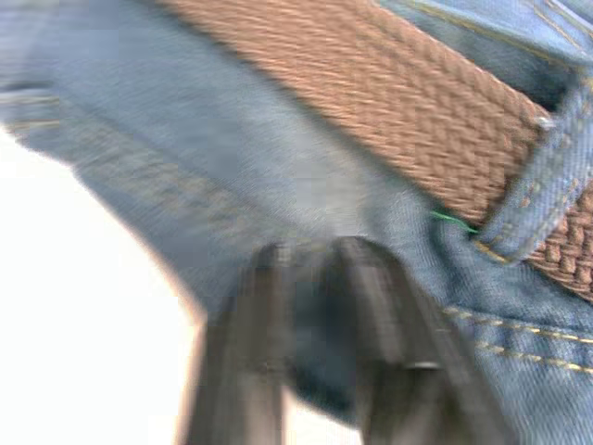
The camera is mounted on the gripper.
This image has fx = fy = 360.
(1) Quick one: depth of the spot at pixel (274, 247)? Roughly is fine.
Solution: 0.09 m
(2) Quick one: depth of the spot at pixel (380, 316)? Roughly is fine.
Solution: 0.06 m
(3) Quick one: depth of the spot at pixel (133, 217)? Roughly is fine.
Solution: 0.11 m
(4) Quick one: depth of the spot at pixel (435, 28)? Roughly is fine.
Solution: 0.10 m
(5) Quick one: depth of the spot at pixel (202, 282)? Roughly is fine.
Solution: 0.11 m
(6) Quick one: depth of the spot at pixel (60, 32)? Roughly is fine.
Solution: 0.13 m
